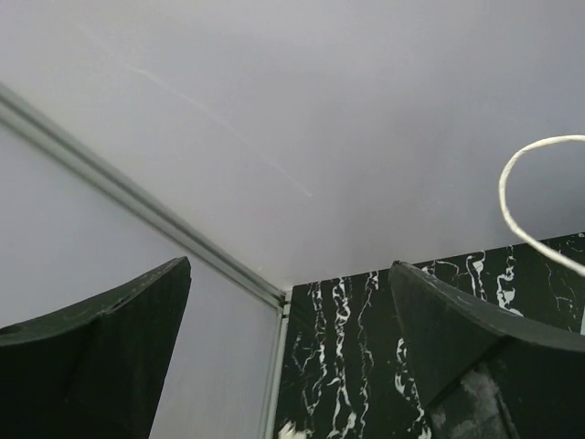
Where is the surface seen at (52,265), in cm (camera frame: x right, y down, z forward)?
(-29.3, 5.2, 42.8)

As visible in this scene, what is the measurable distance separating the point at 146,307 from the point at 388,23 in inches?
11.88

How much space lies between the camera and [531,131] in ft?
1.21

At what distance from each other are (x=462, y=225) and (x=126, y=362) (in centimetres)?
50.3

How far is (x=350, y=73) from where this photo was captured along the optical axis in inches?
13.39

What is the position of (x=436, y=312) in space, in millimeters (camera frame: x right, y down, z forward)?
(41, 26, 103)

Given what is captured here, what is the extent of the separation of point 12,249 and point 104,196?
5.22 inches

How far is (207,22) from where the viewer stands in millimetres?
317

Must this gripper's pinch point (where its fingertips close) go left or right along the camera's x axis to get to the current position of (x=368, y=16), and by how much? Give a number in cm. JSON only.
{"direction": "right", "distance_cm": 6.5}

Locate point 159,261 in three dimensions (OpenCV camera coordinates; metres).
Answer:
(-0.209, 0.060, 0.554)

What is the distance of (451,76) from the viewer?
0.33 meters

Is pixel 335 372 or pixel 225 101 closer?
pixel 225 101

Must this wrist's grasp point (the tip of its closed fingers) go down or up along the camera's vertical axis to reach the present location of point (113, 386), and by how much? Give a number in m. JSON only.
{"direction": "down", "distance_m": 0.022}

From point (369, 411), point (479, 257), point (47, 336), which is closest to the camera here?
point (47, 336)

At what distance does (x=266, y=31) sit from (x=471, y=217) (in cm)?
35.9

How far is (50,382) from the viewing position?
0.07 metres

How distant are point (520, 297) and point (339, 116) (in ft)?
1.17

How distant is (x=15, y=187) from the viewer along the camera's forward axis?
1.356 ft

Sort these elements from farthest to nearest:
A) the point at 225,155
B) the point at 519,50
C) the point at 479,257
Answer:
the point at 479,257, the point at 225,155, the point at 519,50

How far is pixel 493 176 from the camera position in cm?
42.4

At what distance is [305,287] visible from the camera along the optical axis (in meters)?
0.71

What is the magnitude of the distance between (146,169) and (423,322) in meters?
0.46

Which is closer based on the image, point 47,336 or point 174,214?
point 47,336

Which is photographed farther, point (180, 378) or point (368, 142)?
point (180, 378)

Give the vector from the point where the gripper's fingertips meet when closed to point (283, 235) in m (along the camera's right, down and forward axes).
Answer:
(-0.014, 0.001, 0.431)

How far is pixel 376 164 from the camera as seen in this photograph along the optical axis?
429 mm

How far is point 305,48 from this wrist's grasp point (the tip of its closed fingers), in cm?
25.2
